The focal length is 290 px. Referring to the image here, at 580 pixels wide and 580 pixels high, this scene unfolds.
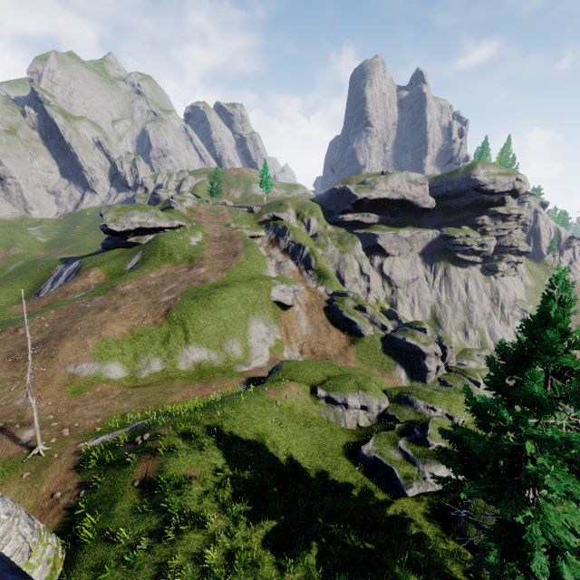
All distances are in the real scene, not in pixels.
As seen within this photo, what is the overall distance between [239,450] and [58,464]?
31.5 feet

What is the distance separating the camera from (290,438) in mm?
16781

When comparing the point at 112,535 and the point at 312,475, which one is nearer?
the point at 112,535

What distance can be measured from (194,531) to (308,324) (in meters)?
26.8

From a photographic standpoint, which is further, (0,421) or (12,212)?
(12,212)

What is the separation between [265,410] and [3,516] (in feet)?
37.0

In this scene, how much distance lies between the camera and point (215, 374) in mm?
26188

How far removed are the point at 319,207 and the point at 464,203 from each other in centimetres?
3357

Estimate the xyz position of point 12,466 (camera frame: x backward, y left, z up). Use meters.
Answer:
(-14.70, 14.08, -8.94)

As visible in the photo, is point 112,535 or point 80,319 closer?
point 112,535

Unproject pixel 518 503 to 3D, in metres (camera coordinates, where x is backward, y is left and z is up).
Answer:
(-8.38, -6.61, -6.17)

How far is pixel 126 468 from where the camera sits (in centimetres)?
1370

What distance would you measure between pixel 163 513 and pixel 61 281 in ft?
163

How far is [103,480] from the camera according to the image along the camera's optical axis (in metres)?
13.6

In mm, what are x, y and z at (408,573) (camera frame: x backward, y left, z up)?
(-11328, -4620, -11063)

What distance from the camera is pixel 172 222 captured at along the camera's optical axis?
5225cm

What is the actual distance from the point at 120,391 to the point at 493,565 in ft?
75.8

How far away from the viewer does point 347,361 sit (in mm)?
33281

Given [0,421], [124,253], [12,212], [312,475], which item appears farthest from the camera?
[12,212]

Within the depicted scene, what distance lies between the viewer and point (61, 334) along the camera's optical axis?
24.6 m

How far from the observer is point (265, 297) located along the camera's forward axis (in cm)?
3334

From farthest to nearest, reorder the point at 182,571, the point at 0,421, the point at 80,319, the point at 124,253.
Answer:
the point at 124,253 → the point at 80,319 → the point at 0,421 → the point at 182,571

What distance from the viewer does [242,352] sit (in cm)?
2962
